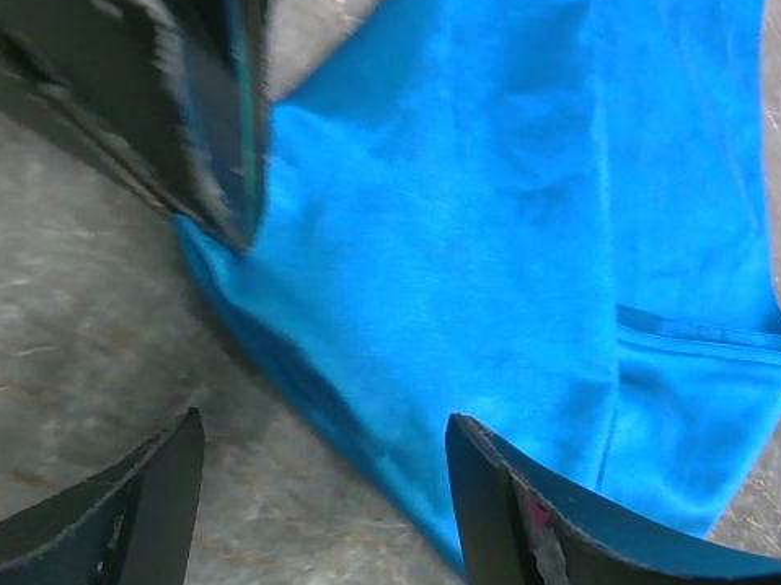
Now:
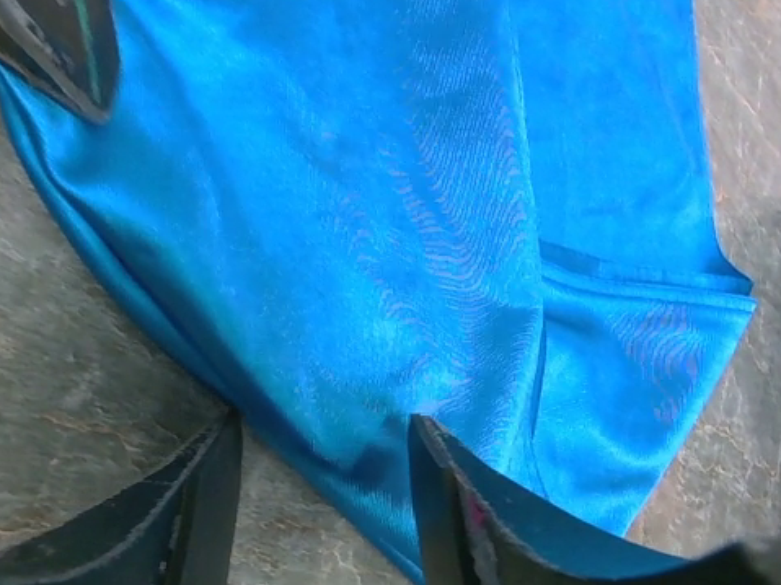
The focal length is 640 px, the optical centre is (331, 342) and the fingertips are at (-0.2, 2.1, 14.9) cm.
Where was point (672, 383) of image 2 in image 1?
[728, 435]
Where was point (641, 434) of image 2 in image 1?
[698, 483]
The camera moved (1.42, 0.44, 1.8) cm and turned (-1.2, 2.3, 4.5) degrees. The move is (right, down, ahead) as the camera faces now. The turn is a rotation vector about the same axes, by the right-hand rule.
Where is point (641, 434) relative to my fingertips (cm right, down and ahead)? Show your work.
Match in image 1: (698, 483)
Lens distortion: too large to triangulate
Depth by eye ≈ 22.7 cm
Right of the camera = (x − centre x) × depth / focal length = (641 − 331) × 22.7 / 640 = 11.0 cm
Down from the camera = (y − centre y) × depth / focal length = (434 − 342) × 22.7 / 640 = 3.3 cm
From the fingertips = (right, down, depth) − fingertips = (11.0, 3.3, 22.7) − (-0.2, 2.1, 14.9) = (11.2, 1.2, 7.8) cm
Between the fingers? no
